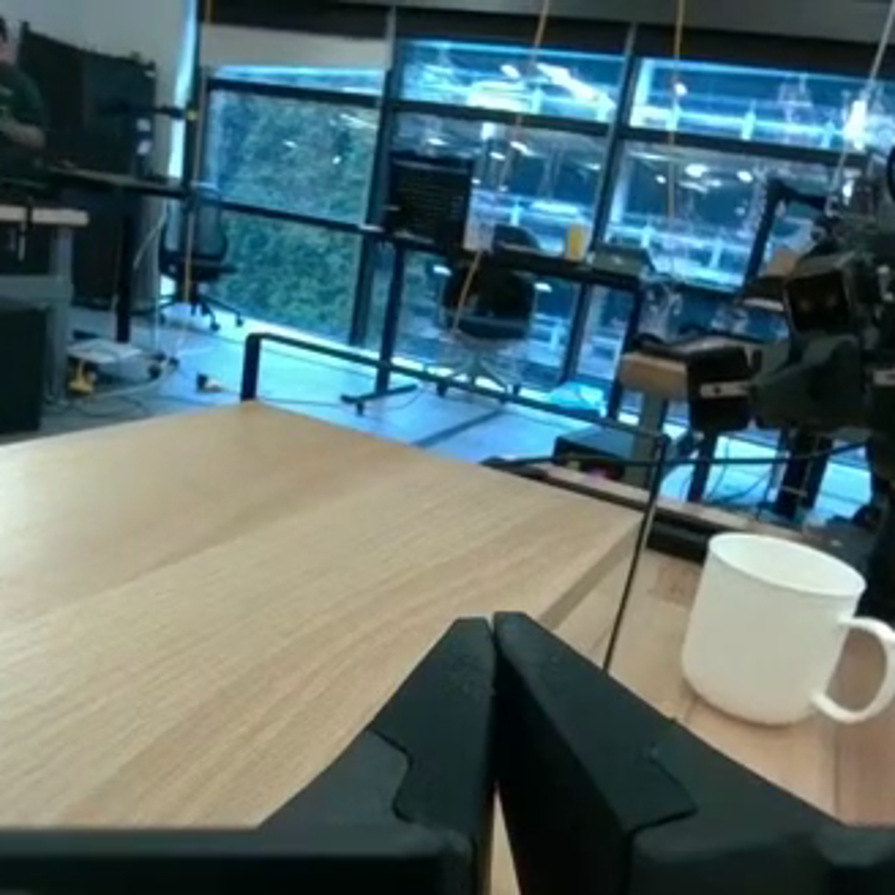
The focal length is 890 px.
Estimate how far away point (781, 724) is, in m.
0.516
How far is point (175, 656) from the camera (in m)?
0.198
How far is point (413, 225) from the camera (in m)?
3.754
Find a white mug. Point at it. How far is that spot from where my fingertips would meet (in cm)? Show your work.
Where the fingertips would meet: at (486, 654), depth ≈ 11.0 cm
White mug: at (773, 609), depth ≈ 48.6 cm
Forward = object depth - fingertip depth = 48.6 - 11.0 = 37.6 cm
Right of the fingertips ≈ 19.3 cm
Down from the fingertips ≈ 4.1 cm
Total distance = √(forward² + right² + down²) = √(37.6² + 19.3² + 4.1²) = 42.5 cm
